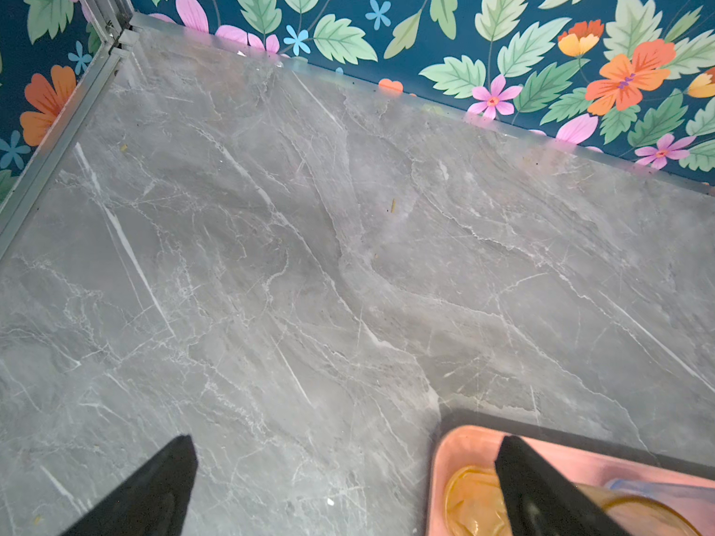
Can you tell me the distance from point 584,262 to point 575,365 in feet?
0.38

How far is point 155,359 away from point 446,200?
317mm

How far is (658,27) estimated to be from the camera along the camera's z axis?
327 millimetres

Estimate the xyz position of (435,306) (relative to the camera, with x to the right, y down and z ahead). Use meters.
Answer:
(0.076, 0.036, 0.313)

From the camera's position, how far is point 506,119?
437 millimetres

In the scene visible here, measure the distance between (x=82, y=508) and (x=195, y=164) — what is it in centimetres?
27.7

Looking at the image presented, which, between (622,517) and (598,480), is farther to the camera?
(598,480)

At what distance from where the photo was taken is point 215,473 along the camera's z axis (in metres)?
0.23

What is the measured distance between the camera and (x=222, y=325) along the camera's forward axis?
270 mm

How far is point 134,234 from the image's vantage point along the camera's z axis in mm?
283

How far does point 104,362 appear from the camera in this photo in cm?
24.5

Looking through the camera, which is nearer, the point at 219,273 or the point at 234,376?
the point at 234,376

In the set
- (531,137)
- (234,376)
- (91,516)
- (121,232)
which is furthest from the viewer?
(531,137)

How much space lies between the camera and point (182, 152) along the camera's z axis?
318 mm

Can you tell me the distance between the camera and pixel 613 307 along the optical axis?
0.35 meters

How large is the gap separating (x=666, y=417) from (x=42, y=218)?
0.61m

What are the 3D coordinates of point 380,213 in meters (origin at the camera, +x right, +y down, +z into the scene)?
(0.024, -0.053, 0.337)

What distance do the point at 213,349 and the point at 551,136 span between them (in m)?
0.49

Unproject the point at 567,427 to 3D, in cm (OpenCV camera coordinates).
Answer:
(19.6, 13.9, 29.6)

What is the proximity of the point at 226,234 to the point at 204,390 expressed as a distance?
0.13 meters

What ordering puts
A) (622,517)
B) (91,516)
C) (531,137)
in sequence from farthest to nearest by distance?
(531,137), (622,517), (91,516)

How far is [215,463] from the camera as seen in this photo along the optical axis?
0.24 meters

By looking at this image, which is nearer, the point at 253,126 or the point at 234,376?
the point at 234,376
